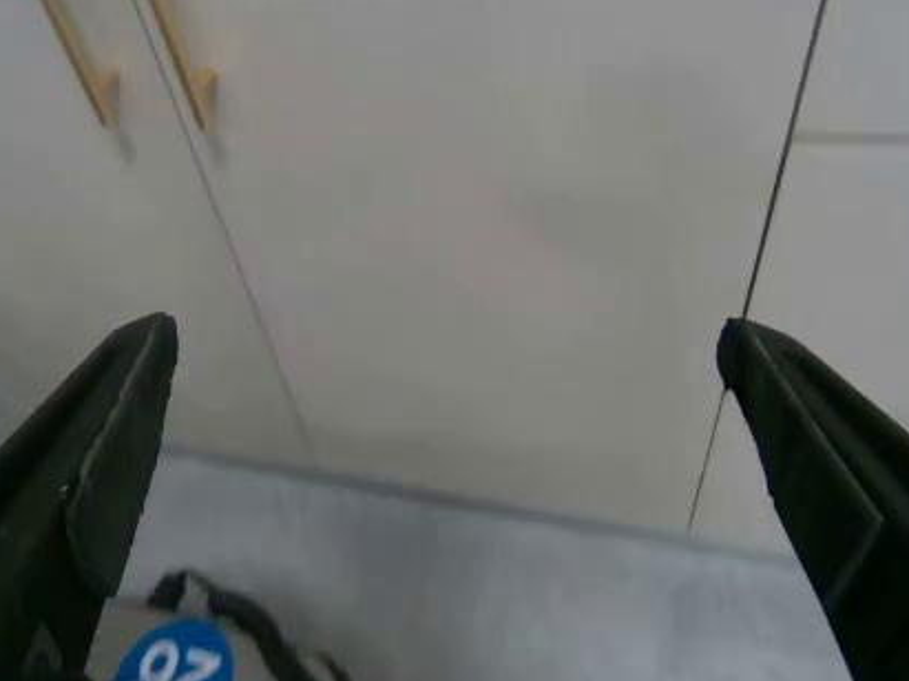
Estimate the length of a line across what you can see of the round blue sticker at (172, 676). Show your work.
Real span ≈ 9.5 cm
Endpoints: (116, 676), (231, 676)
Span in pixels = 231 - 116 = 115 px
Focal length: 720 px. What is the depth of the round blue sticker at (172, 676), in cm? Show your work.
Depth = focal length × real span / span in pixels = 720 × 9.5 / 115 = 59.5 cm
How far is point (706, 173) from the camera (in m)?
0.429
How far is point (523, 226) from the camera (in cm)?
50.0
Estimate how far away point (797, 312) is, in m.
0.482
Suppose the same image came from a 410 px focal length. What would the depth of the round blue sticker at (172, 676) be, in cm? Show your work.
Depth = focal length × real span / span in pixels = 410 × 9.5 / 115 = 33.9 cm
